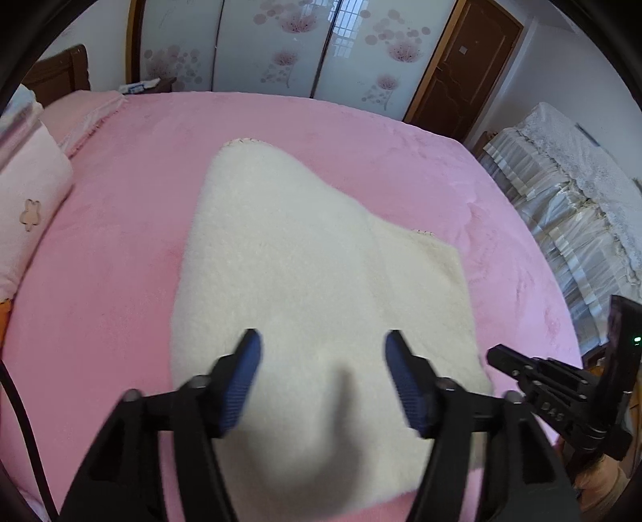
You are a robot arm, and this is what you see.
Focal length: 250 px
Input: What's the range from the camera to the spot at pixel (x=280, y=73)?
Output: 45.8 in
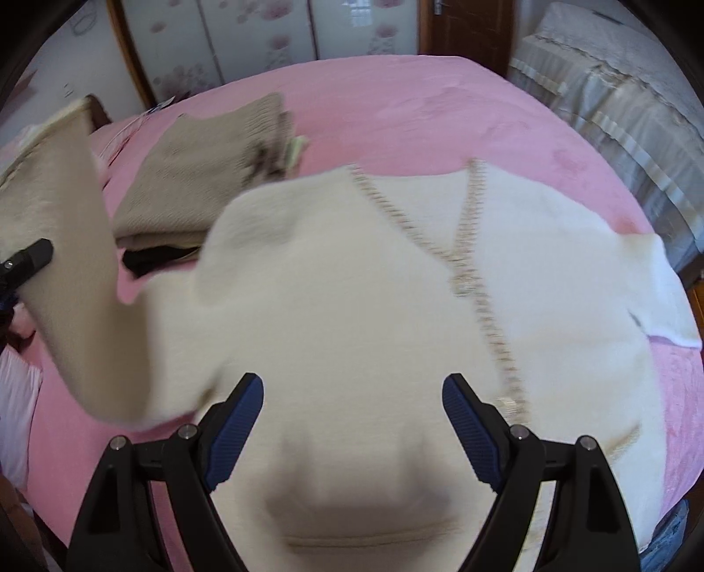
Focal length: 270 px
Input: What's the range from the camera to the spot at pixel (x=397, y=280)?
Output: 9.8 in
